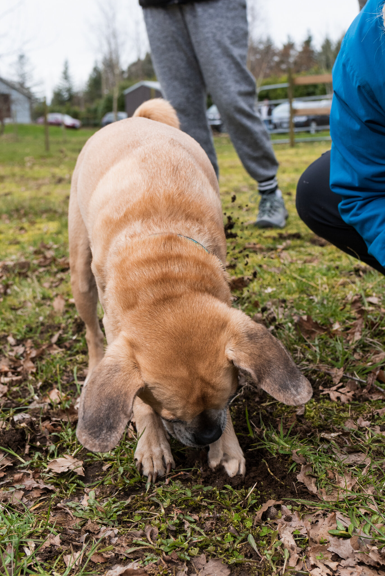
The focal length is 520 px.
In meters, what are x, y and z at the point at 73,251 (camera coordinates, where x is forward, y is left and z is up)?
(3.68, 0.84, 0.26)

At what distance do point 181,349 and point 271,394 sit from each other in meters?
0.39

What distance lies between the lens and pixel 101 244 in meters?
2.83

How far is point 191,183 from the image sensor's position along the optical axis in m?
2.90

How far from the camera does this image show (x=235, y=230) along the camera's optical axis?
609 cm

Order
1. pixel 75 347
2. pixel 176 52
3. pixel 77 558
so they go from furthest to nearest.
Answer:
1. pixel 176 52
2. pixel 75 347
3. pixel 77 558

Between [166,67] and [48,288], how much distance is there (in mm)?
2536

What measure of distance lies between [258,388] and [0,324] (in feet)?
7.91

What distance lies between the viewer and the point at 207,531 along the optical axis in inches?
84.8

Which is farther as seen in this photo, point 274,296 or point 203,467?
point 274,296

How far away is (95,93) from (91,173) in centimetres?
7624

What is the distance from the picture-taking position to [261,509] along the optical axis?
2212mm

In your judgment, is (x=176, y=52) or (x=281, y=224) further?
(x=281, y=224)

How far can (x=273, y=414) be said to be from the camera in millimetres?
2869

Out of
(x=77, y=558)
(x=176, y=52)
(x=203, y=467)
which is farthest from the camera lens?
(x=176, y=52)

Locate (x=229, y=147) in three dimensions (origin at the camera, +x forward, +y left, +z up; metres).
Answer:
(23.54, -1.70, 6.41)

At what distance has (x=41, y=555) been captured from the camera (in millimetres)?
2076

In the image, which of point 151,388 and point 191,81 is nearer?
point 151,388

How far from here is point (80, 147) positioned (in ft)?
85.0

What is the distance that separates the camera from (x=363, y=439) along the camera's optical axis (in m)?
2.55

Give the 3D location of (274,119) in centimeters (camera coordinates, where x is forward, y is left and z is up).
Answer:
(2674, -422, 870)

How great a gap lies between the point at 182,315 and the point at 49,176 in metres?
13.1

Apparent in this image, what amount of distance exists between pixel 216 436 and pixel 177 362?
16.1 inches
